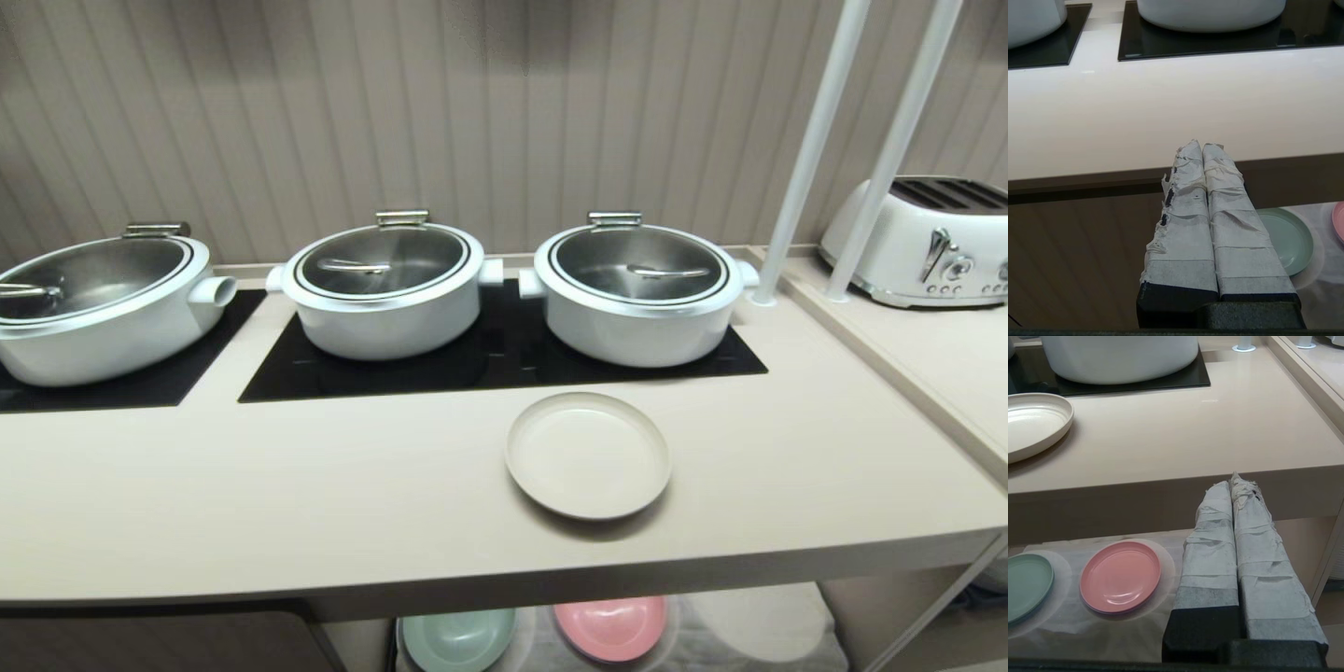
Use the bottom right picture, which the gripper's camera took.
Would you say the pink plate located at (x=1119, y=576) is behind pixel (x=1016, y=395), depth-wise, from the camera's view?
yep
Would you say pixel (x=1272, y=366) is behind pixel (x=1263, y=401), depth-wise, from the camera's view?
yep
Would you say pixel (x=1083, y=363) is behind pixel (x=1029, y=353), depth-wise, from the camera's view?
nope
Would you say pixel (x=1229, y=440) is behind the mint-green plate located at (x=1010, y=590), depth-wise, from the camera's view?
nope
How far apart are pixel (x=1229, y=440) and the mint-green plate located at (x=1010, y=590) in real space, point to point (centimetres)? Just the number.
66.3
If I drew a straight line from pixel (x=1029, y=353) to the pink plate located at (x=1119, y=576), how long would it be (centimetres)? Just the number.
57.8
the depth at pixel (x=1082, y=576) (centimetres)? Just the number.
74.3
